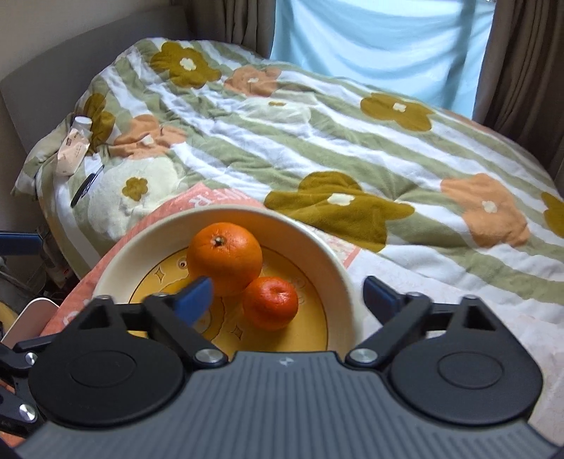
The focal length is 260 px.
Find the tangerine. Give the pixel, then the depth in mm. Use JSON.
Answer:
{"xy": [270, 303], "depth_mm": 165}

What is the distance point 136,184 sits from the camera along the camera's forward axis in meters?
0.547

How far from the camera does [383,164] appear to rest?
62.0 cm

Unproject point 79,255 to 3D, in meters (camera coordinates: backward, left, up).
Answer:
(-0.521, 0.530, -0.100)

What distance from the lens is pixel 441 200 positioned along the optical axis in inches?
20.99

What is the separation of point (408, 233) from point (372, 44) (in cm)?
108.3

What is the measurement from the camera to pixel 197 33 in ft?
3.848

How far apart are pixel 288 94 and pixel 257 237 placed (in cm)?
78.4

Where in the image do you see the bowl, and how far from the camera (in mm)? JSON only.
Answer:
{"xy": [338, 268], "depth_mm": 181}

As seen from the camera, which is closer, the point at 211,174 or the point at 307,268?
the point at 307,268

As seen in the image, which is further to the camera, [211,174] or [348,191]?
[211,174]

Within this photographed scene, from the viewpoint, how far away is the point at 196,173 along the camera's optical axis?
2.021 ft

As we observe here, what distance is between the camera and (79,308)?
0.568 feet

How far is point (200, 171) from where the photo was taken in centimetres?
62.1

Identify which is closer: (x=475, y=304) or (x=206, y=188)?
(x=475, y=304)

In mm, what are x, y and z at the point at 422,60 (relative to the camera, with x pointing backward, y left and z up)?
(-991, -676, 766)

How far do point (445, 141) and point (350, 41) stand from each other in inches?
30.78

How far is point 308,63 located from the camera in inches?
50.02

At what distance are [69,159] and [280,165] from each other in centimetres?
64.3
